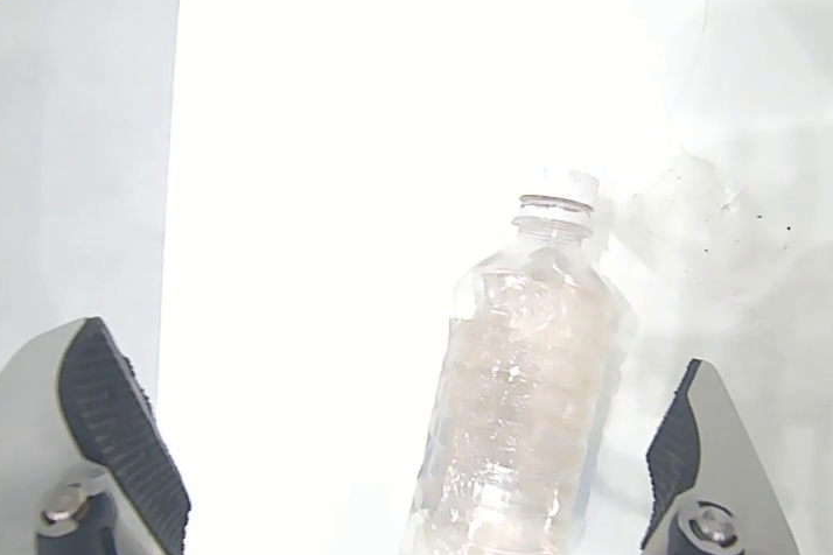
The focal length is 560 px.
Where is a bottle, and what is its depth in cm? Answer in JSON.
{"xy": [533, 322], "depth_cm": 20.9}
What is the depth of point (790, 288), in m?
0.221
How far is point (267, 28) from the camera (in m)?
0.302
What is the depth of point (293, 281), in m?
0.304
